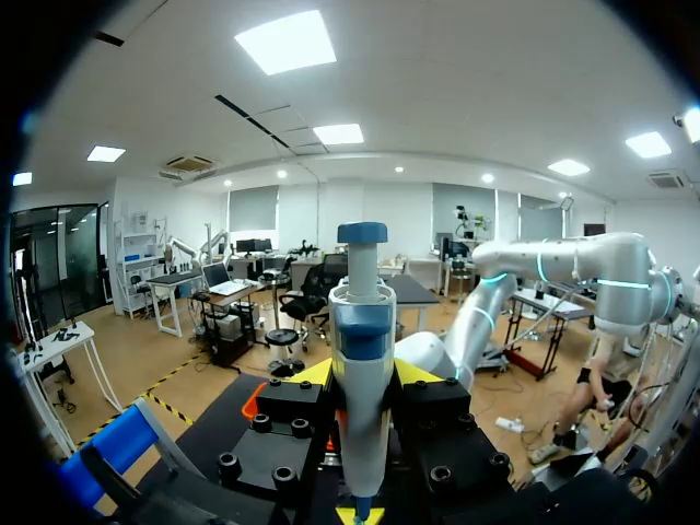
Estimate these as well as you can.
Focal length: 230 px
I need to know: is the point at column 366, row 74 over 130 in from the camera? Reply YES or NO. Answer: NO
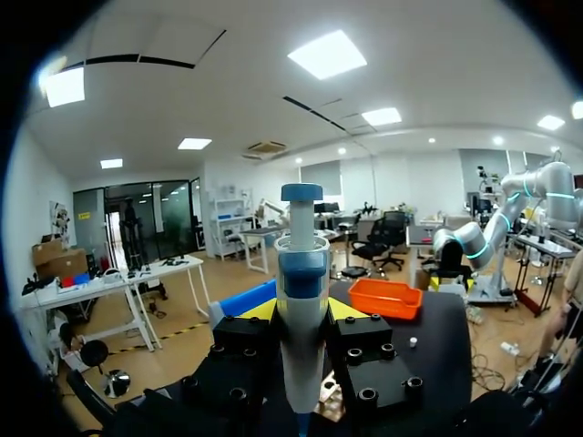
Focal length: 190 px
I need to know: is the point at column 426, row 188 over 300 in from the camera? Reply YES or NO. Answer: NO
